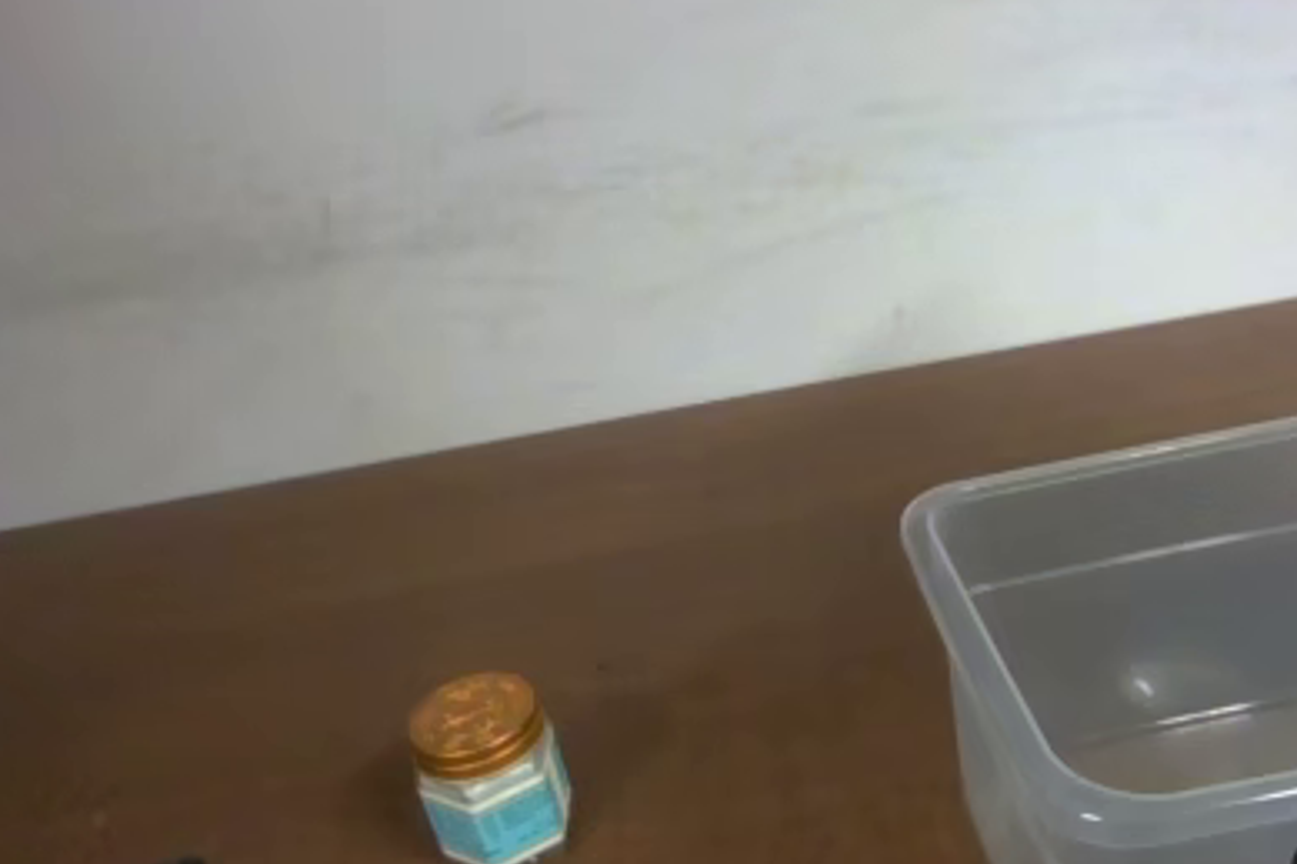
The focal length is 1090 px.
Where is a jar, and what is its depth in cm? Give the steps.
Pixel: (495, 788)
Edges: (420, 796), (556, 751)
Apparent size = √((556 - 420)² + (796 - 751)²) = 143 px
True size ≈ 4.2 cm
Depth = focal length × true size / apparent size = 1090 × 4.2 / 143 = 32.0 cm
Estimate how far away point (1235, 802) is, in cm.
19.3
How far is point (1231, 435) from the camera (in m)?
0.30
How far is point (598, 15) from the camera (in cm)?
52.4
